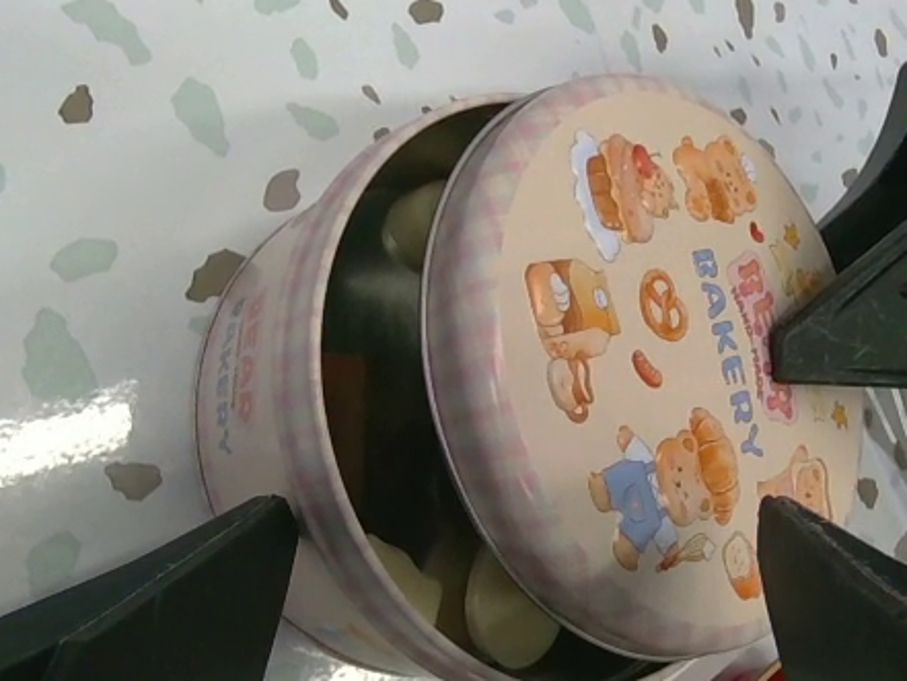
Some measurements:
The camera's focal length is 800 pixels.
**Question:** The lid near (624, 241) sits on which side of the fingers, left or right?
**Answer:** Right.

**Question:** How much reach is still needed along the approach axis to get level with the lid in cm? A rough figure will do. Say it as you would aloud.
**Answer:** Five centimetres.

